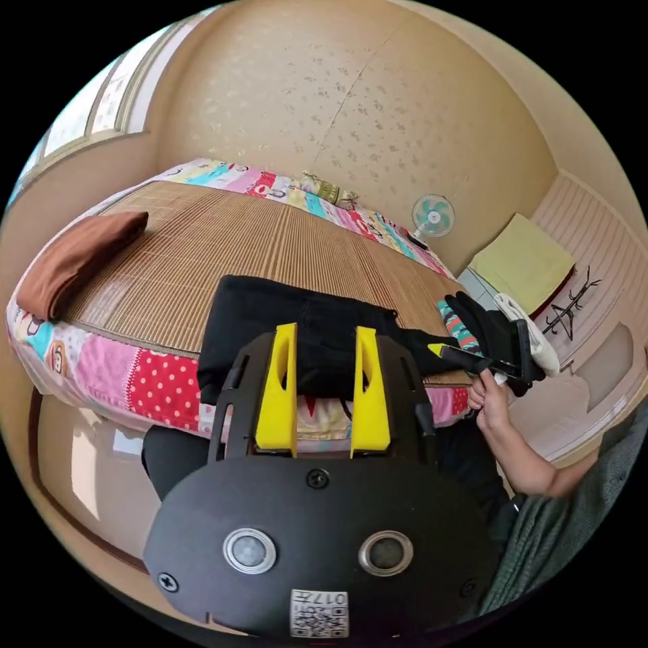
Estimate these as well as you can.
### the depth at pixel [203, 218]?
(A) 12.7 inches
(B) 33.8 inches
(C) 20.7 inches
C

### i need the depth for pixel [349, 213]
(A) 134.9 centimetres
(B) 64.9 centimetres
A

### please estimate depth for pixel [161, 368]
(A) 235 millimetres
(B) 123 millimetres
A

